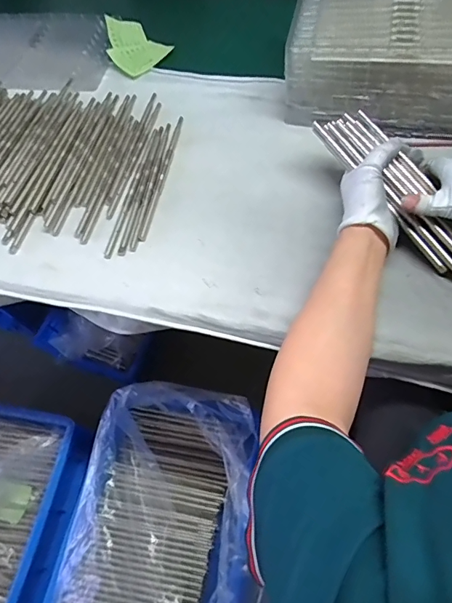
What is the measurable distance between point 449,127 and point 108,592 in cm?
85.2

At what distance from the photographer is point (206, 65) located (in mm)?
1130

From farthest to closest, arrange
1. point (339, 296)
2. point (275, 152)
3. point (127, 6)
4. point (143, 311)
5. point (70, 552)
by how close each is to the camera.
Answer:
point (127, 6) → point (70, 552) → point (275, 152) → point (143, 311) → point (339, 296)

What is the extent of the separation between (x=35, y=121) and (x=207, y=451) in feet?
2.09

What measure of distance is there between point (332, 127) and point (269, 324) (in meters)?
0.23

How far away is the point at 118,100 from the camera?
64.4 cm

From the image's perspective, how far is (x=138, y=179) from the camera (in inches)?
21.88

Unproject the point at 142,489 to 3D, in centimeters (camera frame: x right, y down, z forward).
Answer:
(-15.1, 34.1, 83.6)

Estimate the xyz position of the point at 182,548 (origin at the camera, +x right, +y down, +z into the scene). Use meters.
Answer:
(-0.074, 0.423, 0.792)

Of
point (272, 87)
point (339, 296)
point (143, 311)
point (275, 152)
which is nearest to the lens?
point (339, 296)

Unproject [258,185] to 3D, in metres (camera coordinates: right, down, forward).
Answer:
(0.040, -0.141, 0.516)

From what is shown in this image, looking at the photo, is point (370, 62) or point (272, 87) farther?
point (272, 87)

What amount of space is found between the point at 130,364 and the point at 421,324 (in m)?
0.85

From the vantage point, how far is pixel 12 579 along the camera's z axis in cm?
78.6

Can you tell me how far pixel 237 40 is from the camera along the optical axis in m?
1.02

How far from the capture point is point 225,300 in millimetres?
461

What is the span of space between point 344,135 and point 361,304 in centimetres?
19.6

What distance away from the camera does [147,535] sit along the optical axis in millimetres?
795

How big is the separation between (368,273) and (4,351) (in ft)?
4.78

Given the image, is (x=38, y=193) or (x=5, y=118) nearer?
(x=38, y=193)

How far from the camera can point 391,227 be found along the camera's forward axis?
433mm

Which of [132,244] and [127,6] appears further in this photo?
[127,6]

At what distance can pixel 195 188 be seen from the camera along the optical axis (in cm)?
55.0
